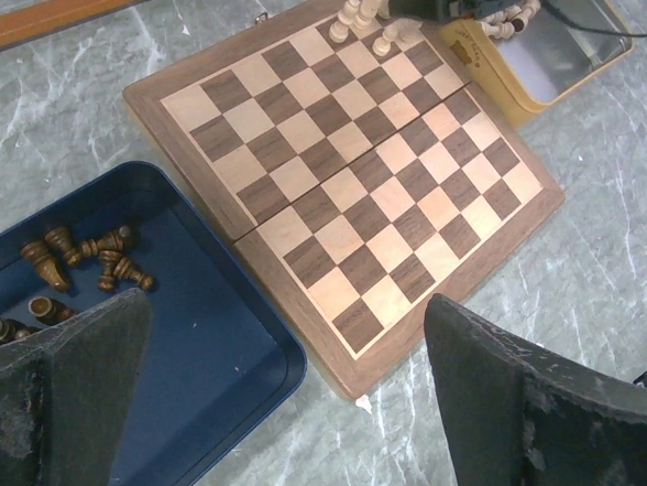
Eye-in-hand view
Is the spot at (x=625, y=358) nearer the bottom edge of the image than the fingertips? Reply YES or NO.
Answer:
YES
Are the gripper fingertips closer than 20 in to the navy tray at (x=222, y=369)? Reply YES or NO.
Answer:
YES
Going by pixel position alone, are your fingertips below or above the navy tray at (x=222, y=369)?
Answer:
above
